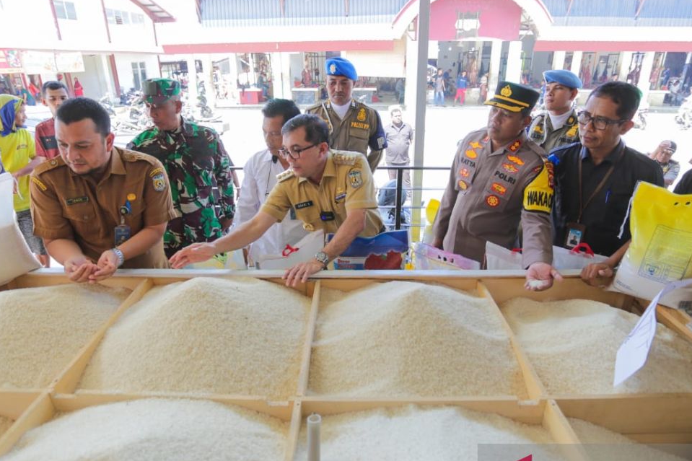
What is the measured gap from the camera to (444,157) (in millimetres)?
6848

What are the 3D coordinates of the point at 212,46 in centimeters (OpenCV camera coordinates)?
(-214, -295, 687)

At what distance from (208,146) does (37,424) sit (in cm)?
172

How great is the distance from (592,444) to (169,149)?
7.36ft

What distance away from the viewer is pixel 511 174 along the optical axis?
6.11 feet

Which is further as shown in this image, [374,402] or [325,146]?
[325,146]

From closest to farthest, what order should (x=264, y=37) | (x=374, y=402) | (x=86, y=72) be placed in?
1. (x=374, y=402)
2. (x=264, y=37)
3. (x=86, y=72)

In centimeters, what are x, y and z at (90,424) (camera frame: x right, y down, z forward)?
(-56, 43, 93)

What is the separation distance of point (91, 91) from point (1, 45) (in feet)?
13.0

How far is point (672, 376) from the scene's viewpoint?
104 centimetres

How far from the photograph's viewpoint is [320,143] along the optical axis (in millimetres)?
1746

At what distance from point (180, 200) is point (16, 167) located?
1.52 meters

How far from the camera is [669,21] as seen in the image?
843cm

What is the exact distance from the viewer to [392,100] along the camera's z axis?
9.77 metres

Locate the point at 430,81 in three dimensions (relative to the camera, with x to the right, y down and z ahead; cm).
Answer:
(210, -372, 1064)

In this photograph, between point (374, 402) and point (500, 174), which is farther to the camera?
point (500, 174)

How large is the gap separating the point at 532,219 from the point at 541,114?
1.61 m

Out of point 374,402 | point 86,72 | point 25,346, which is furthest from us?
point 86,72

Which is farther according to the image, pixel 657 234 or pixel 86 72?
pixel 86 72

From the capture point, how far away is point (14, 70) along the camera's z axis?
8.54m

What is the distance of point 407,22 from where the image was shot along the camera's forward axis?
6.06 metres

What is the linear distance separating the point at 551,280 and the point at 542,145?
1.67 meters

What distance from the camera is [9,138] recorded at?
9.69 ft
